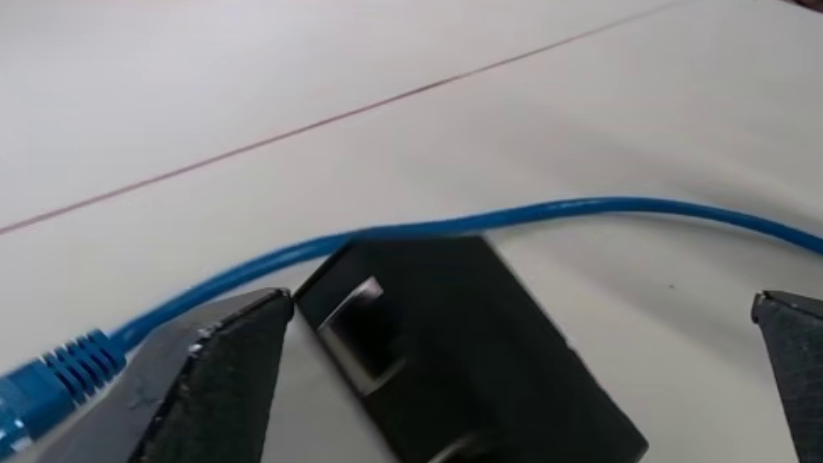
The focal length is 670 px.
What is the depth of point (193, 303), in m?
0.158
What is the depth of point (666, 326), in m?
0.193
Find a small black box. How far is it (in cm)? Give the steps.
Position in the image: (468, 404)
Endpoints: (389, 447), (554, 326)
Apparent span = sqrt((554 - 389)^2 + (447 - 326)^2) = 205 px
Physical span: about 3.4 cm
Distance from the camera = focal length * physical span / apparent span = 670 * 3.4 / 205 = 11.1 cm
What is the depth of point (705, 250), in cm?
23.4
